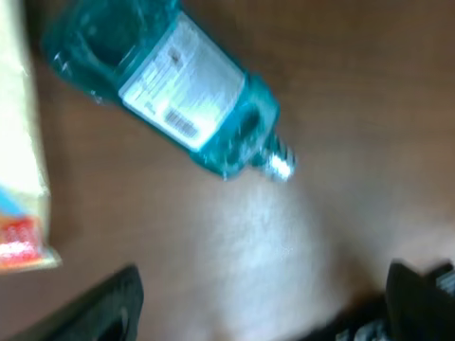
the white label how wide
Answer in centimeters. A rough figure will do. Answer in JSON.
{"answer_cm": 6}

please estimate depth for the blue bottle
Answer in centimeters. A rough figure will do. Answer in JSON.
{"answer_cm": 17}

